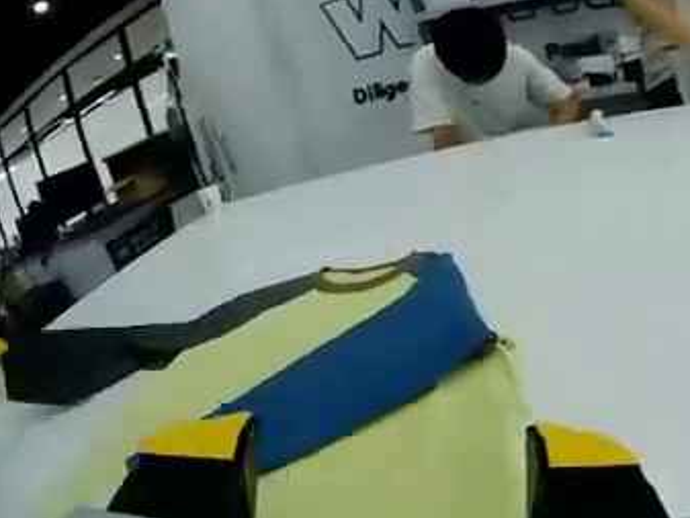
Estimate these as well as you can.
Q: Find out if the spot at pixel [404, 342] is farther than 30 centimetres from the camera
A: Yep.
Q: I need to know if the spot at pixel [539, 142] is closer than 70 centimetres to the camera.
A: Nope.
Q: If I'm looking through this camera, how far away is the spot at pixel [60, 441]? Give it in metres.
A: Maybe 0.373 metres.
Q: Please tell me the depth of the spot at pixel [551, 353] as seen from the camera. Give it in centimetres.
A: Around 30.0 centimetres.
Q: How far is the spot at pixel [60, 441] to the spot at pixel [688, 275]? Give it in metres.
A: About 0.654 metres.
